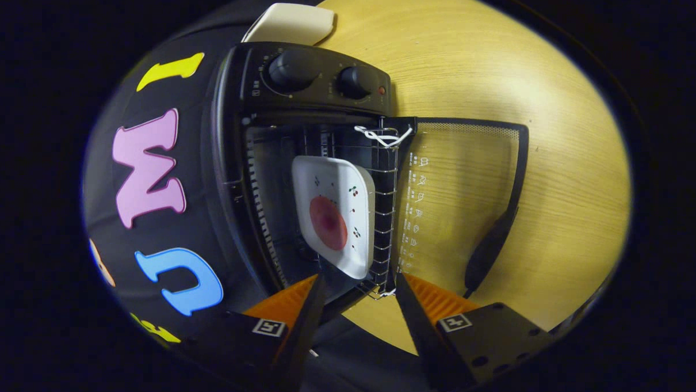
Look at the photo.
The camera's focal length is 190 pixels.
Along the viewing direction, how far away is the black toaster oven @ <286, 102>? A rough figure will do. Roughly 12 centimetres
Estimate how far from the lens the white square plate @ <335, 213> is. A rough figure will do. Roughly 24 centimetres
In this picture, how far from the camera is the spot at <478, 120>? A rough figure will do. Roughly 12 centimetres
